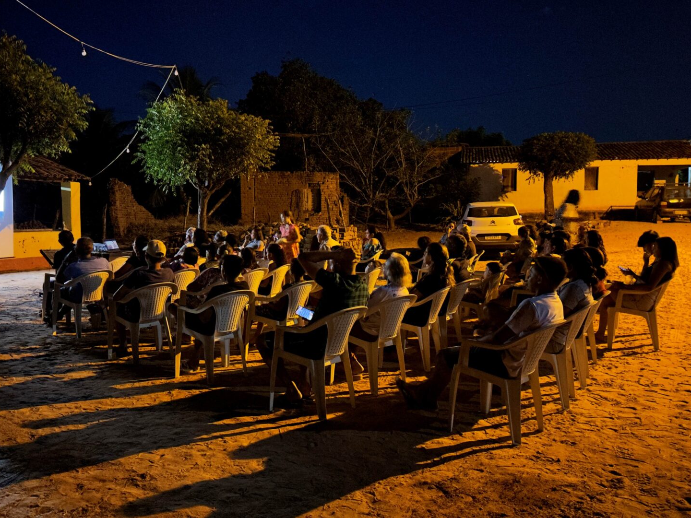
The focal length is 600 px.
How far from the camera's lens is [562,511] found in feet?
10.9

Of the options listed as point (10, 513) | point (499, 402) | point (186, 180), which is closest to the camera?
point (10, 513)

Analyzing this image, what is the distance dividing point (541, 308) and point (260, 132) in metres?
12.1

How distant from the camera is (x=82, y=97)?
8598mm

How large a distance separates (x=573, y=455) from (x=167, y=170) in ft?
42.3

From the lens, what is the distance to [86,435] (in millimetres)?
4175

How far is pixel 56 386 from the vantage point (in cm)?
534

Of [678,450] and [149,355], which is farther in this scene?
[149,355]

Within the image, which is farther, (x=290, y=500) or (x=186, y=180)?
(x=186, y=180)

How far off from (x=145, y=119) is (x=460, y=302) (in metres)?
11.3

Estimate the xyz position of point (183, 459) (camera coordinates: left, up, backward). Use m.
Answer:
(1.06, -1.31, -3.83)

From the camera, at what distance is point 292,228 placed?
1061 centimetres

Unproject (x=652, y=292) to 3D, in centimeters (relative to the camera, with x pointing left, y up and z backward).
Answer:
(-341, -38, -686)

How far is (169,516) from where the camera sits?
3.10 m

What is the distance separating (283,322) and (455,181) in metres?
23.9

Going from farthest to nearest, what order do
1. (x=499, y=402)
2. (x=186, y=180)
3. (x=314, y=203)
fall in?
(x=314, y=203)
(x=186, y=180)
(x=499, y=402)

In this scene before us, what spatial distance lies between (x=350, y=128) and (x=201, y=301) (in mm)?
20295

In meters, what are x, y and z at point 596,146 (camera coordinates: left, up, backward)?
(-13.89, 6.27, -33.98)

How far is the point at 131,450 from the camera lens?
3.95 meters

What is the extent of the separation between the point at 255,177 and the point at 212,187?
7.46 m

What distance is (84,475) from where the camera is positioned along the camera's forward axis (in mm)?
3535

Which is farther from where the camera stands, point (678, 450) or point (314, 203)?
point (314, 203)

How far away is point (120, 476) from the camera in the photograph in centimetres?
355
